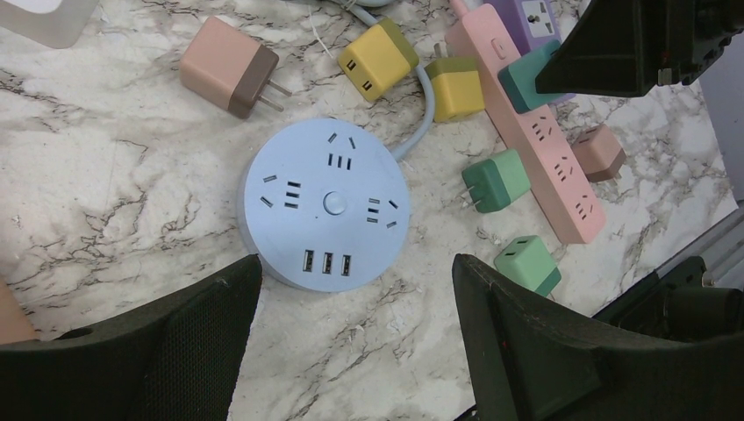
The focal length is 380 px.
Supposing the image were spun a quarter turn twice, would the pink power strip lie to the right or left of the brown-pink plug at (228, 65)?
left
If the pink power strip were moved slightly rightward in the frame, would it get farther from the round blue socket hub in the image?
yes
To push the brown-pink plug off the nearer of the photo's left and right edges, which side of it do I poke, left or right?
right
